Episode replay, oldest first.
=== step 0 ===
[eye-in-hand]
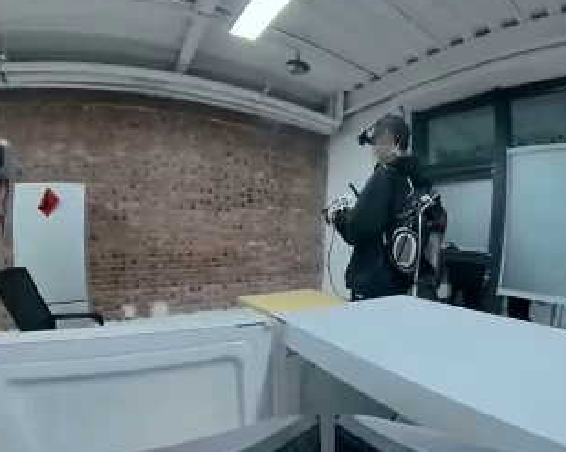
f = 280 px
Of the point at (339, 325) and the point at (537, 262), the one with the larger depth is the point at (537, 262).
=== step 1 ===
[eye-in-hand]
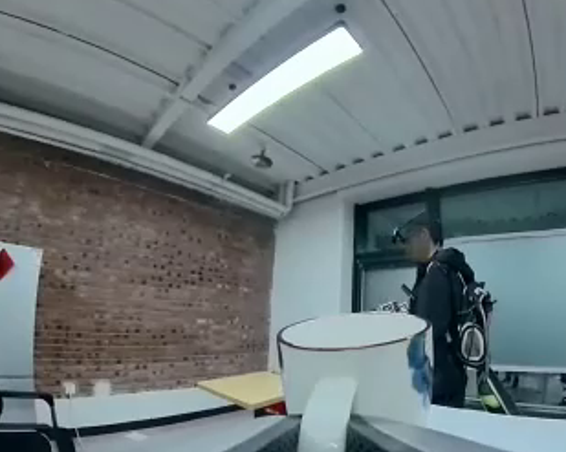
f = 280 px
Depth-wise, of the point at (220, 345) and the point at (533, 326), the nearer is the point at (533, 326).
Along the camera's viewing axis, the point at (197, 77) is 1.83 m out.
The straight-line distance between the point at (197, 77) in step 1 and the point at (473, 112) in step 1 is 2.11 m.
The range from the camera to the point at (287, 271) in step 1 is 3.53 m.
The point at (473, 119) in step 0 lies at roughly 2.30 m from the camera.
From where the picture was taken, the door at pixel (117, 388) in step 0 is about 0.24 m away.
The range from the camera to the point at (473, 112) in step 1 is 1.98 m.
